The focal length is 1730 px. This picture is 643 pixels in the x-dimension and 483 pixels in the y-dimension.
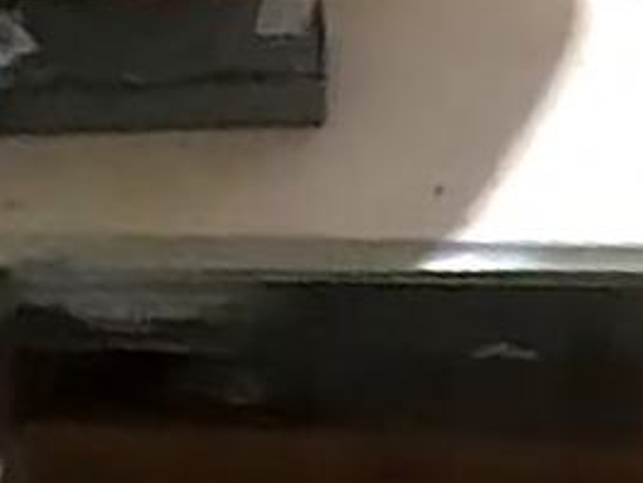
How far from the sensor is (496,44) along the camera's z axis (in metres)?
0.686

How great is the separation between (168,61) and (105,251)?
7.4 cm

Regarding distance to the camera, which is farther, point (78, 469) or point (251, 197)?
point (78, 469)

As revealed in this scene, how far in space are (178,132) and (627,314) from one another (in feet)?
0.587

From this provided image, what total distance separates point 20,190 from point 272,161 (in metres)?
0.092

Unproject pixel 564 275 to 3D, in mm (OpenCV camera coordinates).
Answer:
(86, 12, 613)

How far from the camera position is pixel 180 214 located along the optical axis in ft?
2.033

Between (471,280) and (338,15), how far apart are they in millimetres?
120

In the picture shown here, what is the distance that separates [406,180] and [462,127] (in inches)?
1.66

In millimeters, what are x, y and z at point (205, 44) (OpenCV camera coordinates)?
(-42, -72, 636)

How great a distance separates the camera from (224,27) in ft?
2.097

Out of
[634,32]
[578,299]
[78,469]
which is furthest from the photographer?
[78,469]

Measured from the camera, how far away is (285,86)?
0.635 m

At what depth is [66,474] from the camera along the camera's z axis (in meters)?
0.924

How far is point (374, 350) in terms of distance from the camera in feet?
2.219

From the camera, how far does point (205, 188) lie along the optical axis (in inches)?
24.72

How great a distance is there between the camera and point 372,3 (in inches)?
26.74

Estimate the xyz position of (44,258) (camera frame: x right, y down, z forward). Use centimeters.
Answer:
(-10.0, 0.6, 62.8)

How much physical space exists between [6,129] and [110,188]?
50mm

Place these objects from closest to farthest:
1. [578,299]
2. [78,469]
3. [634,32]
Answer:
[578,299] < [634,32] < [78,469]

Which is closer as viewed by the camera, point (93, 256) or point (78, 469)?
point (93, 256)

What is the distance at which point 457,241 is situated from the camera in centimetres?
61.9
